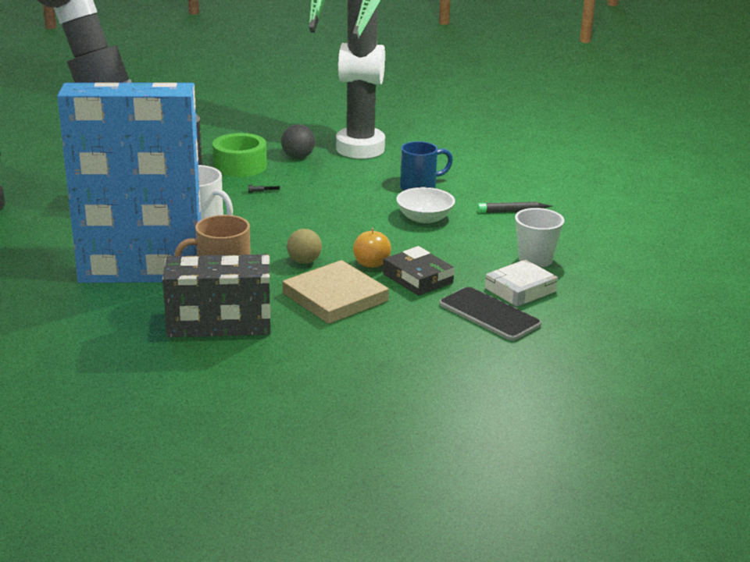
the box at (x=130, y=176) physical width	0.6ft.
the roll of tape at (x=240, y=154)_width	0.3ft.
longest extent of the box at (x=130, y=176)	1.0ft.
